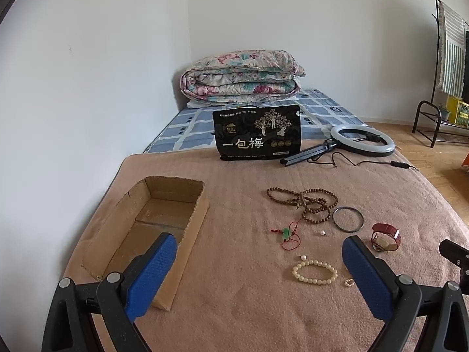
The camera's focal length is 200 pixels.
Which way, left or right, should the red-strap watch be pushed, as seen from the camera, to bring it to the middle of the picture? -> Left.
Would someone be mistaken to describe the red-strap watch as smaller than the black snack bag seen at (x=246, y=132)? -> No.
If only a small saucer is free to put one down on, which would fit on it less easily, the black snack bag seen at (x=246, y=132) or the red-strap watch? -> The black snack bag.
